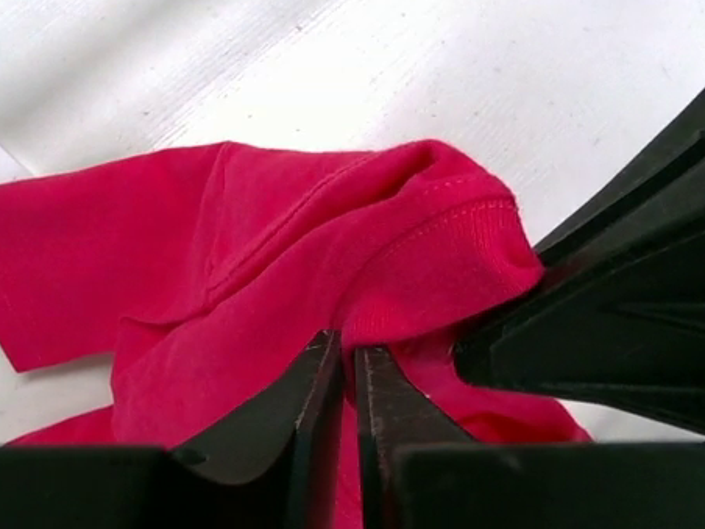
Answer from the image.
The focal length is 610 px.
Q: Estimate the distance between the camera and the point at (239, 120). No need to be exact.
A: Roughly 347 millimetres from the viewpoint.
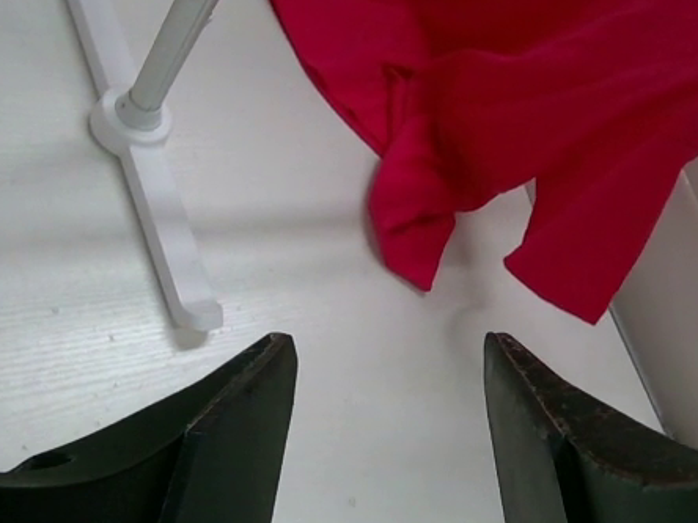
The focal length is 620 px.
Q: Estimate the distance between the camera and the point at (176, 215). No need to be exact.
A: Roughly 503 millimetres from the viewpoint.
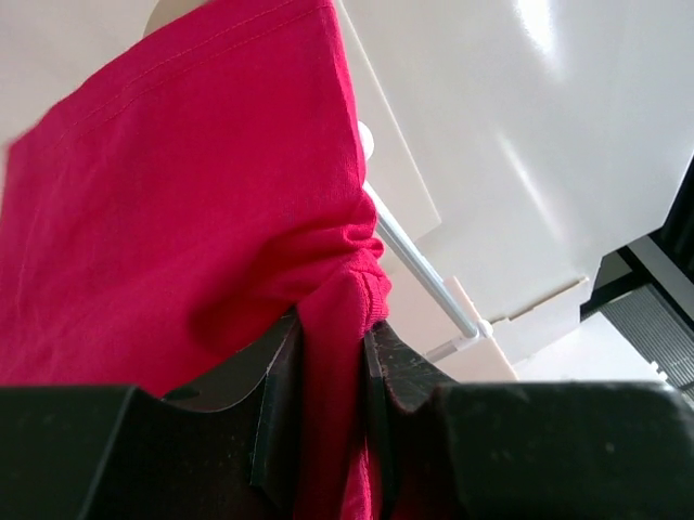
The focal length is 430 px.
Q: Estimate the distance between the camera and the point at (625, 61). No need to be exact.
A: Roughly 739 millimetres from the viewpoint.
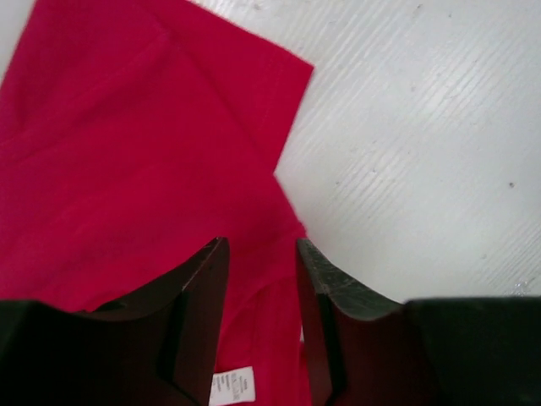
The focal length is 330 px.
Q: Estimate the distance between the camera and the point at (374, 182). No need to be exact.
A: Roughly 185 millimetres from the viewpoint.
